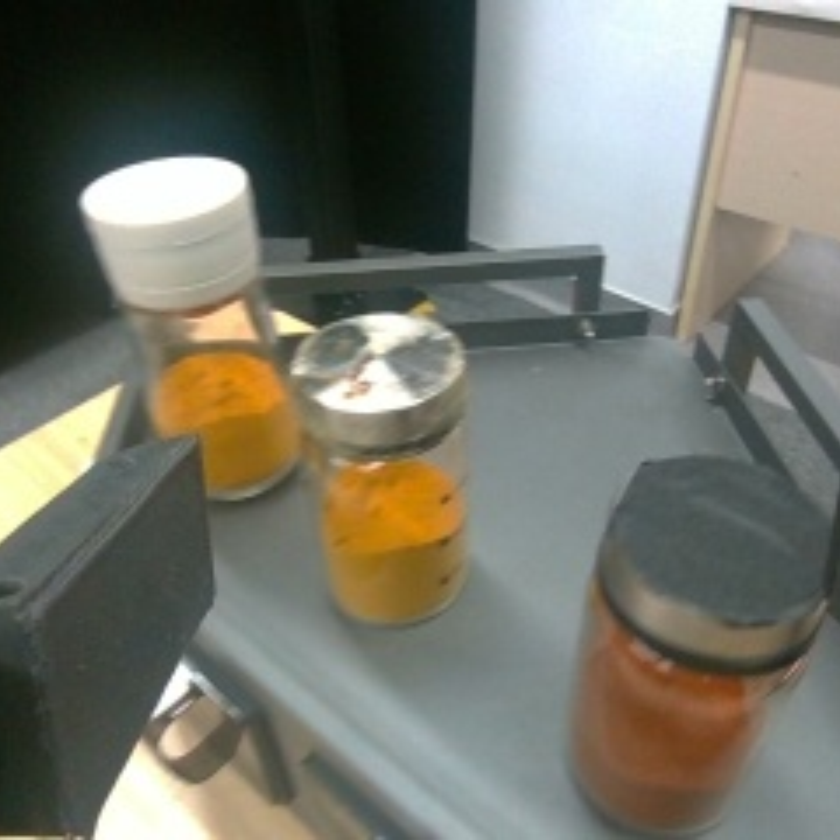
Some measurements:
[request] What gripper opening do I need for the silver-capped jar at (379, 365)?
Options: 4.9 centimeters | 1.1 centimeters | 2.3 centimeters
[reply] 4.9 centimeters
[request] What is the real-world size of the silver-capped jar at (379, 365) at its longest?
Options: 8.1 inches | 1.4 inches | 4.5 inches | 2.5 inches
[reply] 4.5 inches
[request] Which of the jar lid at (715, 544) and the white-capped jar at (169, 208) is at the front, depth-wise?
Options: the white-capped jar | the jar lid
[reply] the jar lid
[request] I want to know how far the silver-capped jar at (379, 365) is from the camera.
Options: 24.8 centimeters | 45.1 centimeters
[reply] 24.8 centimeters
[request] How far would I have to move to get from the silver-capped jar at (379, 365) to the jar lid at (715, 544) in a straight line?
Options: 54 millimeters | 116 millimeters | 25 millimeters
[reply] 116 millimeters
